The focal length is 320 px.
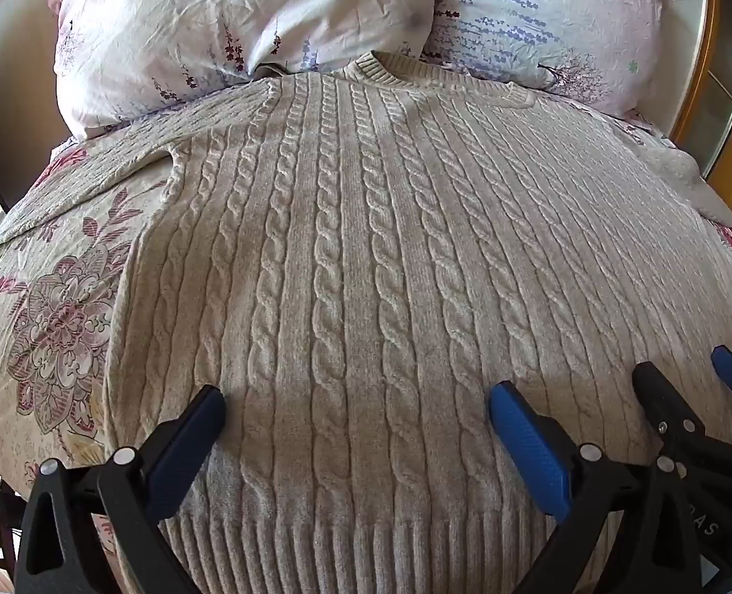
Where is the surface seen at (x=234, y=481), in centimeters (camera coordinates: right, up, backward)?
(-4.6, -6.5, -9.0)

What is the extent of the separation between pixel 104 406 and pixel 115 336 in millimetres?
32

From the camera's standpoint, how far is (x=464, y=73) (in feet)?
1.051

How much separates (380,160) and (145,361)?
0.574ft

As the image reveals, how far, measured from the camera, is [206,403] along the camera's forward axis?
0.092 metres

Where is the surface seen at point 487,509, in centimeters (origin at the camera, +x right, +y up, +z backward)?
(4.3, -7.3, -8.6)

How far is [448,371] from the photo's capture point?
11.5 cm

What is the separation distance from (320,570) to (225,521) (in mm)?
37

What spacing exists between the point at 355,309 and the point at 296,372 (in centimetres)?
3.5

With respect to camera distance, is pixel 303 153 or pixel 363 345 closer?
pixel 363 345

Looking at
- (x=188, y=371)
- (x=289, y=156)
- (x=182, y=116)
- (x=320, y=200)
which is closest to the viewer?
(x=188, y=371)

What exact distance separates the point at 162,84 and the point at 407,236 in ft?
1.177

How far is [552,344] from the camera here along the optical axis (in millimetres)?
119

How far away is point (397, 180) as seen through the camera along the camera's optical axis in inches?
7.01

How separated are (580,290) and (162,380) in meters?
0.199

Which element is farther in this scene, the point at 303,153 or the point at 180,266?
the point at 303,153

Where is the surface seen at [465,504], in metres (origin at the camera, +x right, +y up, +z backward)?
(0.034, -0.070, -0.088)

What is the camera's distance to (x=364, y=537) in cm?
8.2

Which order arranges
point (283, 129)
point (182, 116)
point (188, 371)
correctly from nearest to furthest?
point (188, 371)
point (283, 129)
point (182, 116)

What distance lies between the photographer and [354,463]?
0.096 metres

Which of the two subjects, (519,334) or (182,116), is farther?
(182,116)

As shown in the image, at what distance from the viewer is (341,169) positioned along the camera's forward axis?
7.19 inches

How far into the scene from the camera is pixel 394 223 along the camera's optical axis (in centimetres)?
15.6
